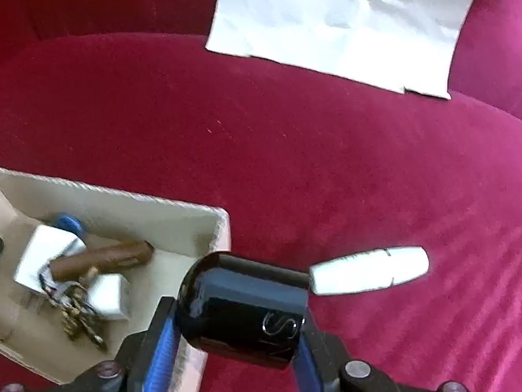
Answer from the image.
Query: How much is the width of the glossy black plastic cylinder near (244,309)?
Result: 1.5 inches.
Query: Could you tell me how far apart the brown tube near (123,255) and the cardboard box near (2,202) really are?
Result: 5.3 inches.
